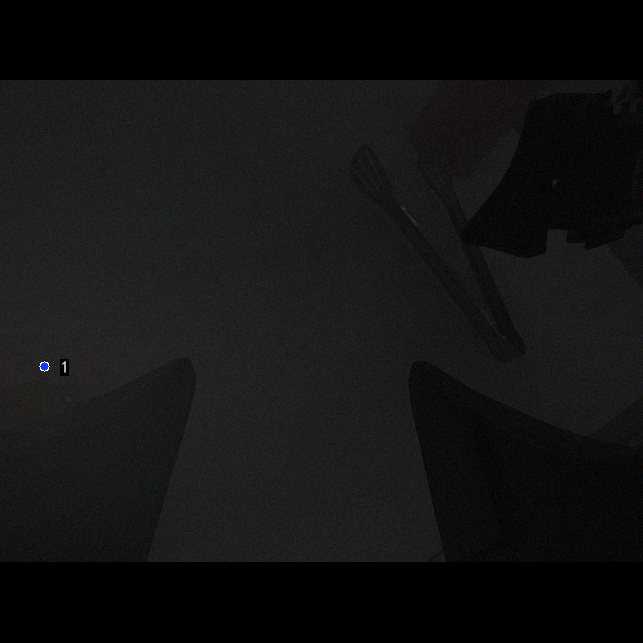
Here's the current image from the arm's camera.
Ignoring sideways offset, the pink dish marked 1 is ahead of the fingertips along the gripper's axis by 0.051 m.
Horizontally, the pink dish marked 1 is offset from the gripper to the left.
